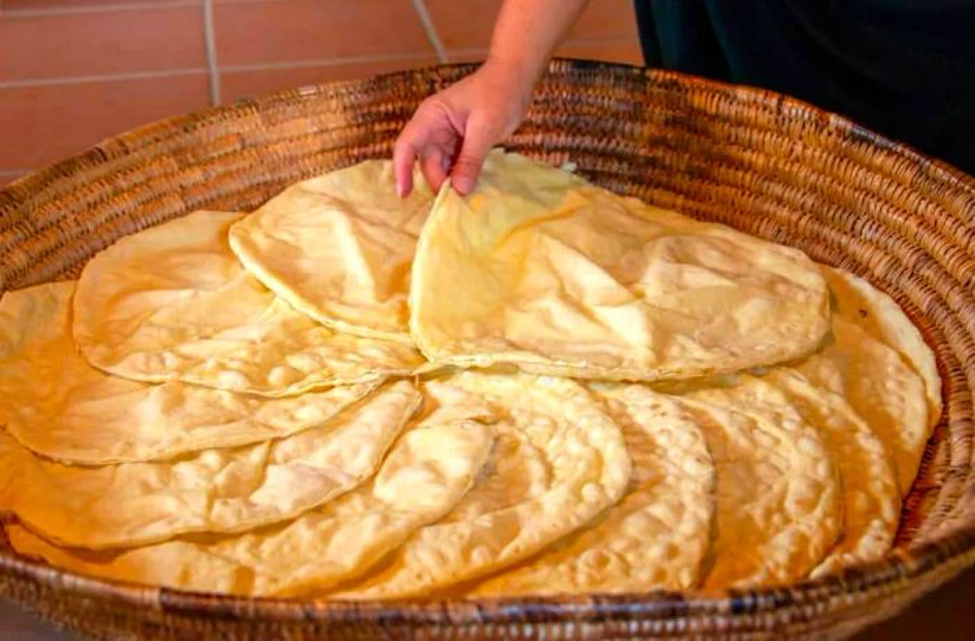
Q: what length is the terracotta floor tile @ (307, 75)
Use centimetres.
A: 28 cm
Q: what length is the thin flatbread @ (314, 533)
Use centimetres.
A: 35 cm
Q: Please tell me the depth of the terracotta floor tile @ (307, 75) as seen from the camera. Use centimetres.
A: 236 cm
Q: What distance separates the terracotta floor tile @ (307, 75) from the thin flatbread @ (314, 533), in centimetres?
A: 113 cm
